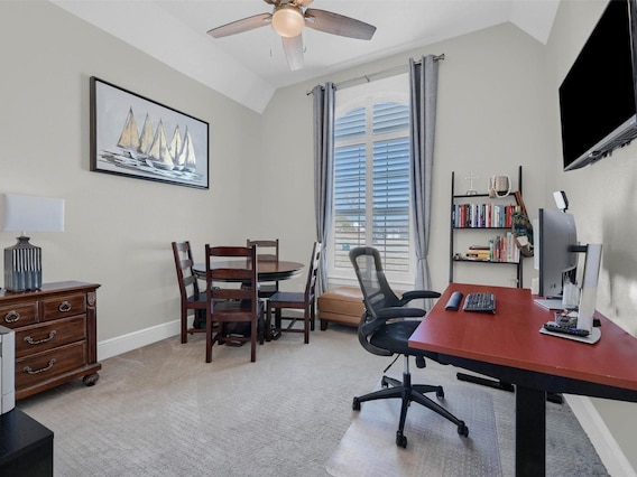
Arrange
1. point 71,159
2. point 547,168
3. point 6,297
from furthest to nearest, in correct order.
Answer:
point 547,168, point 71,159, point 6,297

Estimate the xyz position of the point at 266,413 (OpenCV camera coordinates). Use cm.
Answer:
(-34, 113, 203)

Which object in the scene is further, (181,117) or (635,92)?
(181,117)

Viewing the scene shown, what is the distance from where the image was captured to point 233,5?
10.2 feet

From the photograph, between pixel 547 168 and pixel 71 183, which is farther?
pixel 547 168

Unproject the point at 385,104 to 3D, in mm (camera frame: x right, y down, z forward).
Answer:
(873, -1758, 4173)

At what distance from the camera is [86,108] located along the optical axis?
278 centimetres

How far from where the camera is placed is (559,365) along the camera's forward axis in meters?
0.94

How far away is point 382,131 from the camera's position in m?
4.19

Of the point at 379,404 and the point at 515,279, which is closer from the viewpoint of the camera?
the point at 379,404

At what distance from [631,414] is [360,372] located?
1.65 metres

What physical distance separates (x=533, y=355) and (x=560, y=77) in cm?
274

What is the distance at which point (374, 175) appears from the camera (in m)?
4.25

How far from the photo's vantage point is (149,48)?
3.27 metres

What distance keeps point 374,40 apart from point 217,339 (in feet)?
12.4

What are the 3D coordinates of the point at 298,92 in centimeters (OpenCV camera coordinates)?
(-29, -216, 468)

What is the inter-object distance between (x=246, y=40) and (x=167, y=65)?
3.09 feet

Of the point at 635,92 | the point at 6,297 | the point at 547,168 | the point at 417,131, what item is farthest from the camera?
the point at 417,131

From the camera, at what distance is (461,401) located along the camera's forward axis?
2.20m

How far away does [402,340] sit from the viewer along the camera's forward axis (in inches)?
73.3

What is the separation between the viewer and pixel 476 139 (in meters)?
3.60

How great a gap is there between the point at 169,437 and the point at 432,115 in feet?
12.7

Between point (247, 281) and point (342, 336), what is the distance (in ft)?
4.23
